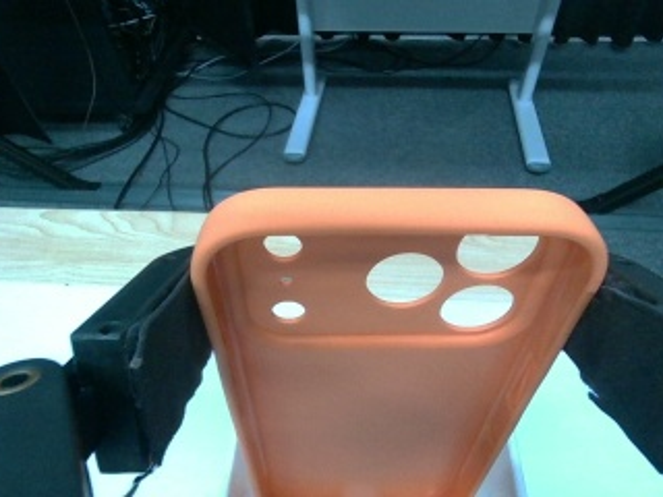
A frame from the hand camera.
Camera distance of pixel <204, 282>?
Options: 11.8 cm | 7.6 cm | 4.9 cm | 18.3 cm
7.6 cm
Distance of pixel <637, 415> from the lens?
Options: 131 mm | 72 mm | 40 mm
72 mm
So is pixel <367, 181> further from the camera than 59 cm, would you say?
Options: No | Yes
Yes
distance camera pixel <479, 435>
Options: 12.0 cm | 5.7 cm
12.0 cm
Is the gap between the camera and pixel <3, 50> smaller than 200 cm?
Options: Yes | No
Yes
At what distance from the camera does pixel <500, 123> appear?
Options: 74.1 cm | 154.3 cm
154.3 cm
